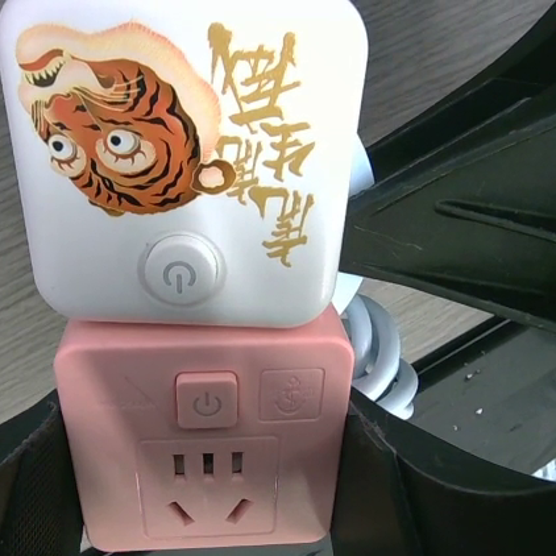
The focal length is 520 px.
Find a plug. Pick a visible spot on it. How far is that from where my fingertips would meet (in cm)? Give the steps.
Where the fingertips would meet: at (213, 382), depth ≈ 14.9 cm
Plug: at (204, 431), depth ≈ 10.6 cm
Forward = object depth - fingertip depth = 10.6 - 14.9 = -4.3 cm
Right of the fingertips ≈ -0.1 cm
Down from the fingertips ≈ 0.5 cm
Straight-line distance = √(forward² + right² + down²) = √((-4.3)² + (-0.1)² + 0.5²) = 4.3 cm
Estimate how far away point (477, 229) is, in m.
0.131
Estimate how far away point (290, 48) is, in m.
0.079
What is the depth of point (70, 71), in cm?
7.9
